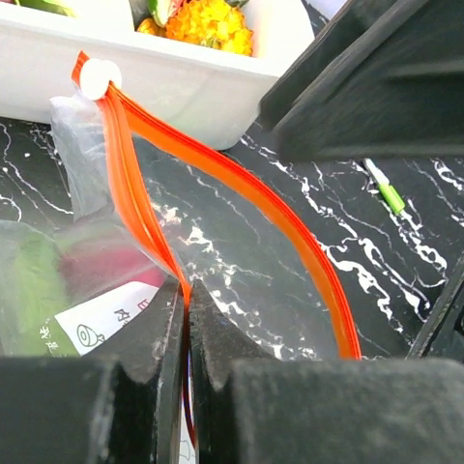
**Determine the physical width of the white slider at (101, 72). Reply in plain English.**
Approximately 1.6 cm.

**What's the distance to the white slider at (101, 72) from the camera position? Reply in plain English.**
Maybe 16.6 cm.

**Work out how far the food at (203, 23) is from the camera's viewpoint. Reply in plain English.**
It's roughly 43.7 cm from the lens.

